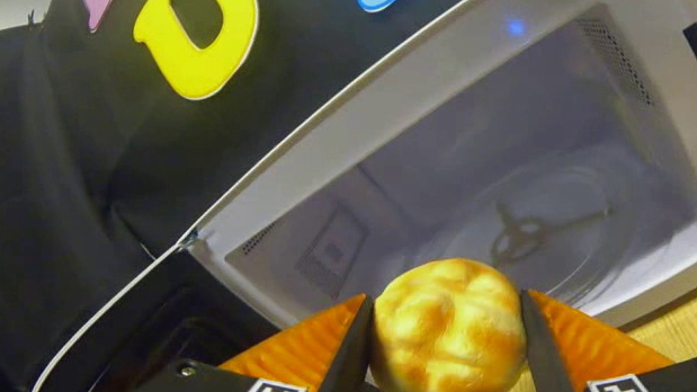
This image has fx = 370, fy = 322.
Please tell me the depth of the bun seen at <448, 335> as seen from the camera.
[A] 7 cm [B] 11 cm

[B] 11 cm

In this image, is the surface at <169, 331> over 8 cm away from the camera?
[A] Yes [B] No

[A] Yes

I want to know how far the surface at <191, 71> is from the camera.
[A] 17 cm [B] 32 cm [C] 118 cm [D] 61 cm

[D] 61 cm

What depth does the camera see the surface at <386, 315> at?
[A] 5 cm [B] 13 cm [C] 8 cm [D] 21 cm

[B] 13 cm

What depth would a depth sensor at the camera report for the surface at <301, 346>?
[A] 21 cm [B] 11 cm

[B] 11 cm

